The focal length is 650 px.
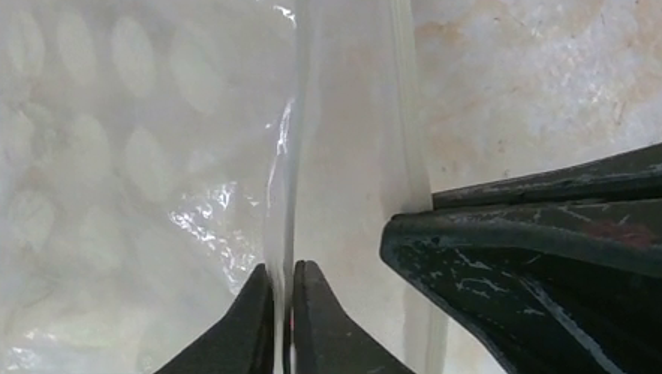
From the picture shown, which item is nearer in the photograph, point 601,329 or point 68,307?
point 601,329

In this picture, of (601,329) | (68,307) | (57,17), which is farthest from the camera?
(68,307)

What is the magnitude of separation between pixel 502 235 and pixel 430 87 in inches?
7.01

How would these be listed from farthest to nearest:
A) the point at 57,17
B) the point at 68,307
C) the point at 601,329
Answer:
1. the point at 68,307
2. the point at 57,17
3. the point at 601,329

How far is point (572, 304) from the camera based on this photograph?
11.2 cm

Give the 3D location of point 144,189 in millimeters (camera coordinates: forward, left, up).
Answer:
(294, 86, -1)

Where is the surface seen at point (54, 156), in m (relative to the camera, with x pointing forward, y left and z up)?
(0.292, 0.128, 0.014)

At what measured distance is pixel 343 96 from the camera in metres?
0.29

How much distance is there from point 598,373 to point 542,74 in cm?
18.9

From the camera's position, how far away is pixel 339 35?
290 mm

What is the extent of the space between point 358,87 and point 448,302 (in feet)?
0.56

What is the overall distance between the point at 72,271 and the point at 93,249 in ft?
0.05

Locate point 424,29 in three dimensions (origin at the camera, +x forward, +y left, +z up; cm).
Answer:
(28.0, -3.9, 6.7)

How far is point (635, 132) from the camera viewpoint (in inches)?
11.10

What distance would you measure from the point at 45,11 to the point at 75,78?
0.106 feet

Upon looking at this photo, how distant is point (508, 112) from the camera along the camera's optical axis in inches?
11.17

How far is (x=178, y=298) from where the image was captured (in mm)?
302

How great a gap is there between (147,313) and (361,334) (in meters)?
0.23

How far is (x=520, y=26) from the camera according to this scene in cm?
27.8

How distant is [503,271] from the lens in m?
0.12

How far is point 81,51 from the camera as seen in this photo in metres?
0.28

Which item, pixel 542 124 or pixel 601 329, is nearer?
pixel 601 329
